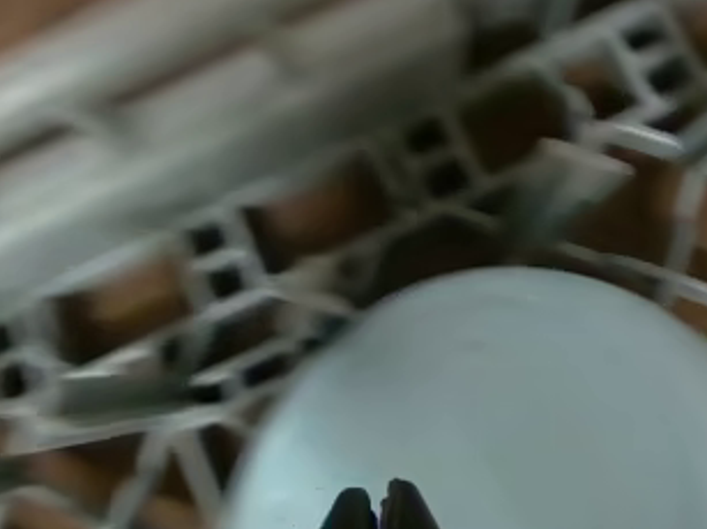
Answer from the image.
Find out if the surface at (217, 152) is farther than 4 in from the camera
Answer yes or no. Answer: Yes
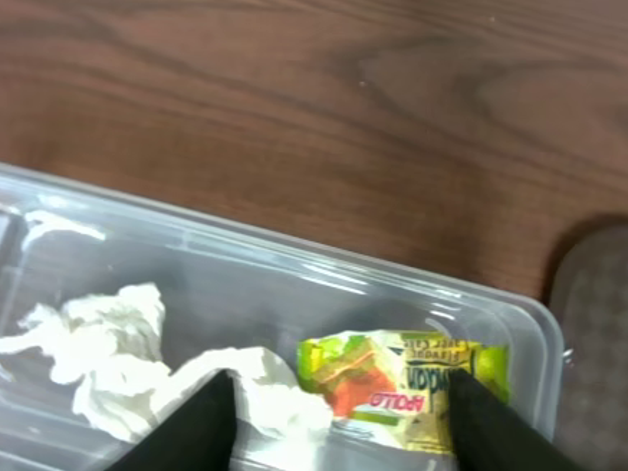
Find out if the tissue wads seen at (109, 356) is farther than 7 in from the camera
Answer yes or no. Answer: Yes
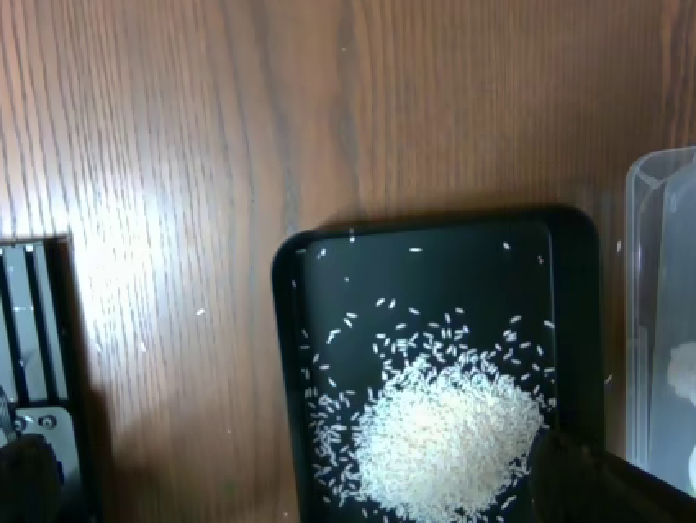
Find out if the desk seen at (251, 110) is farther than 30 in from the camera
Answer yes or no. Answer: No
